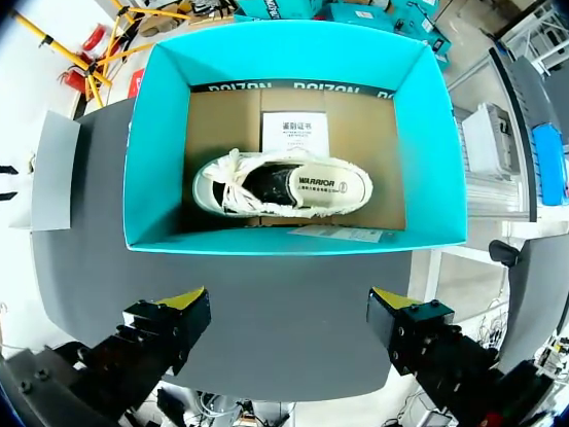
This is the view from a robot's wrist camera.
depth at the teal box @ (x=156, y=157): 26 cm
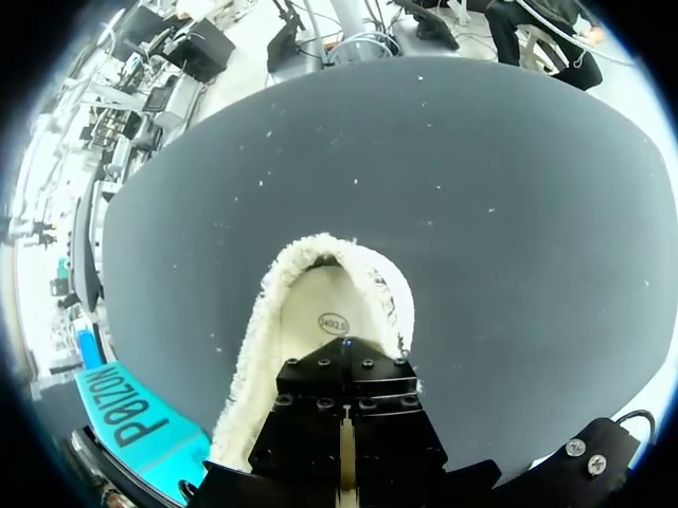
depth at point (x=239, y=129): 15 cm
